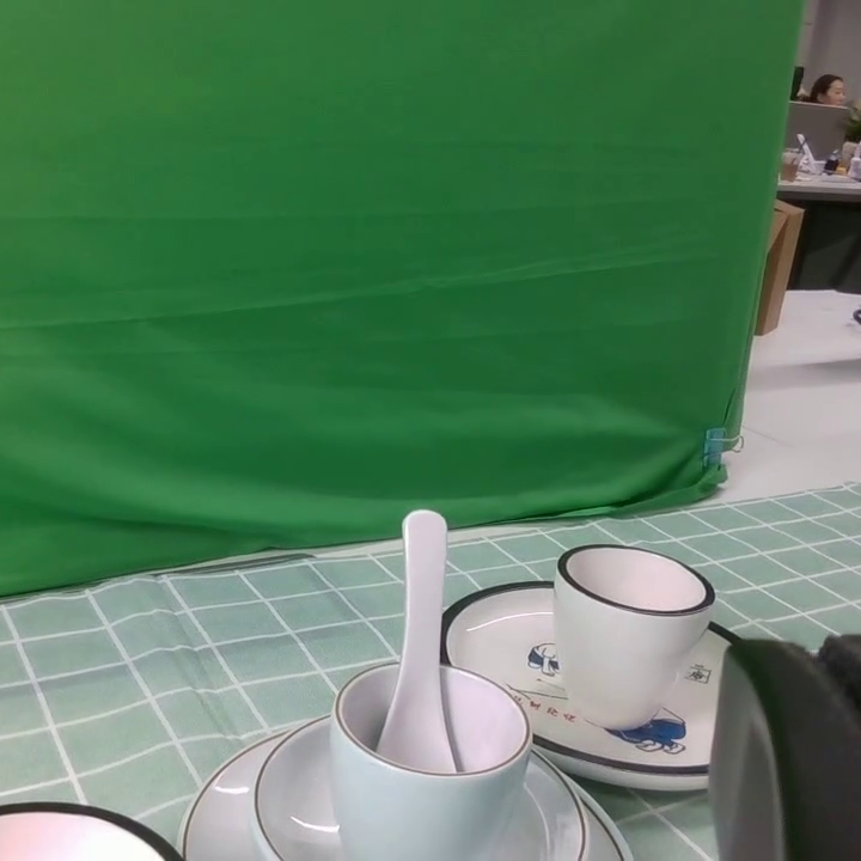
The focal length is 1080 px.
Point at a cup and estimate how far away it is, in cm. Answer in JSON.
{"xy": [630, 596], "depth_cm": 56.1}
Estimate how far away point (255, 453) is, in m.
0.677
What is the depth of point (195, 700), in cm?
54.7
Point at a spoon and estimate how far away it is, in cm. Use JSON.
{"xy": [413, 743], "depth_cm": 41.7}
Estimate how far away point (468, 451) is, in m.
0.753
